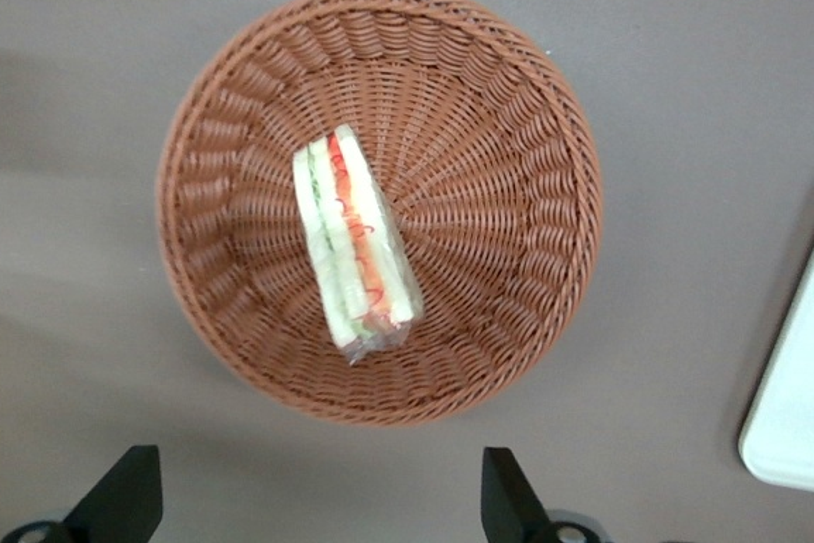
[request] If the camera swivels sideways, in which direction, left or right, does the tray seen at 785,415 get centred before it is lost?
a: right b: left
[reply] a
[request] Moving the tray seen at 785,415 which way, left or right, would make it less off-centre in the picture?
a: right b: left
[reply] b
